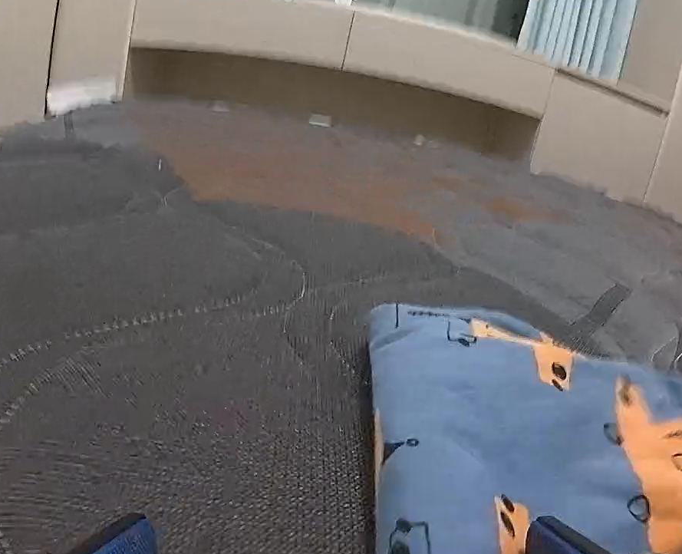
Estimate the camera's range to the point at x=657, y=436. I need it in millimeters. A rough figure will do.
About 188 millimetres.
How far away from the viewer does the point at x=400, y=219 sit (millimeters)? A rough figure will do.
About 569 millimetres.
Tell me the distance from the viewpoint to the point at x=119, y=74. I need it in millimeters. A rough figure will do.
About 1707 millimetres.
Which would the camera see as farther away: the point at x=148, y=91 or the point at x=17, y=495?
The point at x=148, y=91.
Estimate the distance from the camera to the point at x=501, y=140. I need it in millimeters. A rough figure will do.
About 2089 millimetres.
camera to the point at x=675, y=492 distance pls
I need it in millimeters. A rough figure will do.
About 164 millimetres.
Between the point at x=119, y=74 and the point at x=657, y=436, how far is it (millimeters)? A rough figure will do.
About 1888 millimetres.
